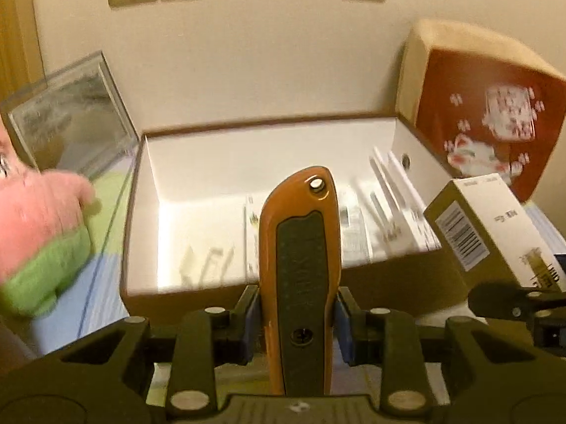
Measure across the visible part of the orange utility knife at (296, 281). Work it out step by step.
Physical size ≈ 2.9 cm
Edges: (260, 282), (339, 280)
Size in pixels = √((339 - 260)² + (282 - 280)²) = 79 px
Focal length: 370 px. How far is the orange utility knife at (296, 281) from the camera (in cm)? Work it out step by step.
Distance = focal length × physical size / size in pixels = 370 × 2.9 / 79 = 13.6 cm
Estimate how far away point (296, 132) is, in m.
0.460
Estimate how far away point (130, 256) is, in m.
0.276
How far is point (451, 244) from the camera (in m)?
0.209
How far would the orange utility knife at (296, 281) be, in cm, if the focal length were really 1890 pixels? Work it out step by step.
Distance = focal length × physical size / size in pixels = 1890 × 2.9 / 79 = 69.4 cm
